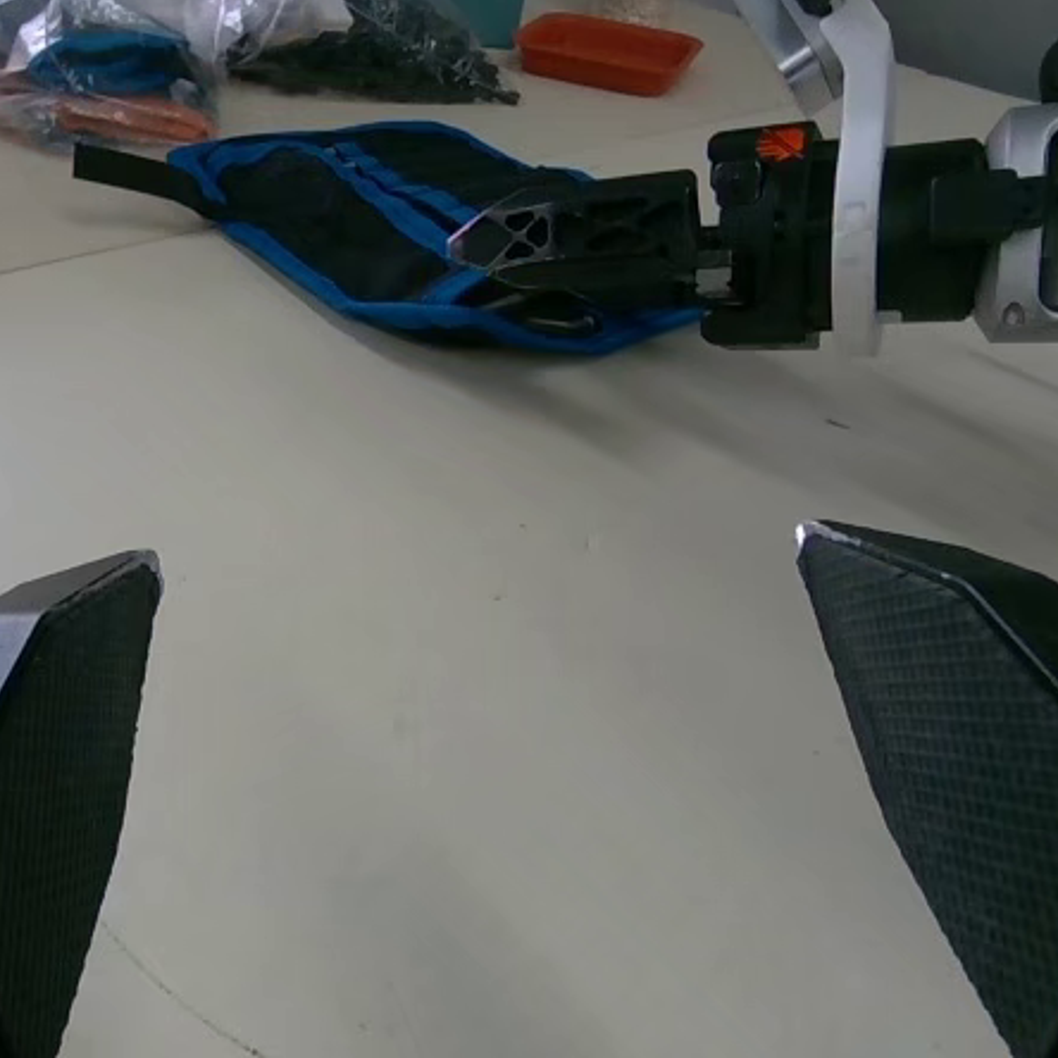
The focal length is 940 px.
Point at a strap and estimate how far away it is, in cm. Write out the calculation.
Location: (98, 165)
Edges: (75, 156), (205, 196)
Span in pixels = √((205 − 75)² + (196 − 156)²) = 136 px
True span ≈ 5.4 cm
Depth = focal length × true span ÷ span in pixels = 940 × 5.4 ÷ 136 = 37.3 cm
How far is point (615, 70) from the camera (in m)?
0.578
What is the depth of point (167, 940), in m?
0.148
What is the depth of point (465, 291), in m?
0.305
